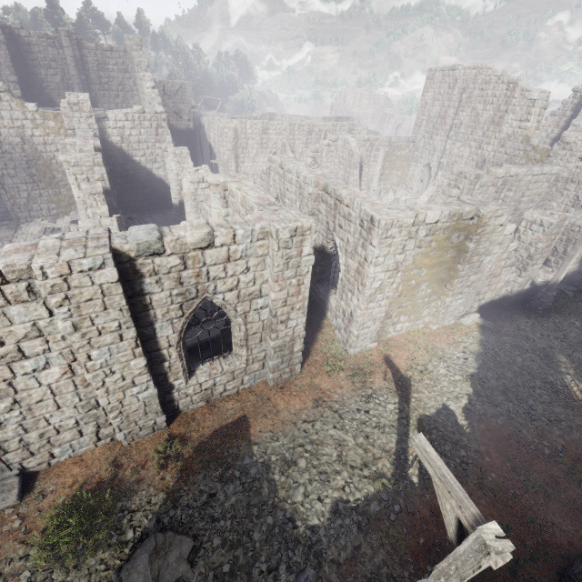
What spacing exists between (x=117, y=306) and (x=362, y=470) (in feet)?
26.5

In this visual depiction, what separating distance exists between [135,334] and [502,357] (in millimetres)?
14269

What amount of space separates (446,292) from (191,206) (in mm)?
13791

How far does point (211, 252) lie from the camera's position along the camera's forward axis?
7.33 metres

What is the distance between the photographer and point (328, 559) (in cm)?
689

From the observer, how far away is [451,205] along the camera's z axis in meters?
11.0

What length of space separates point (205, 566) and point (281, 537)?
1833 millimetres

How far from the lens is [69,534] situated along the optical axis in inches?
281

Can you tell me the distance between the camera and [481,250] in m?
12.1

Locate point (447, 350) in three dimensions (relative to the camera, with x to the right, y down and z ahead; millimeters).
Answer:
(6970, 2647, 12930)

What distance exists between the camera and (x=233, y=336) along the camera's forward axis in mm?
9617

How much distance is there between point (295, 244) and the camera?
26.3ft

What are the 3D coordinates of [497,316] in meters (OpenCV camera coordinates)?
(10.88, 1.31, 15.30)

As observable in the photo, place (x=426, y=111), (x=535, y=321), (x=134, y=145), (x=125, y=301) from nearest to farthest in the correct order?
(x=125, y=301) → (x=535, y=321) → (x=134, y=145) → (x=426, y=111)

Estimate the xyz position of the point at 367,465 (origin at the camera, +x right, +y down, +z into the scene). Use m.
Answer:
(2.31, 5.23, 8.73)

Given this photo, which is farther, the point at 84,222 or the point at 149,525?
the point at 84,222

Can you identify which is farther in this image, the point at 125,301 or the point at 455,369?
the point at 455,369

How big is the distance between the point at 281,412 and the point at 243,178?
8849mm

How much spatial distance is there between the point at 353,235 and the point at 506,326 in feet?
31.9

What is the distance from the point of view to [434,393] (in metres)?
11.0

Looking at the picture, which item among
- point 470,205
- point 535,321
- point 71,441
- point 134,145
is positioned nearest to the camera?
point 71,441

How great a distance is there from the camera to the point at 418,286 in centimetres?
1221

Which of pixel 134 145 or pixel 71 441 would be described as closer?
pixel 71 441
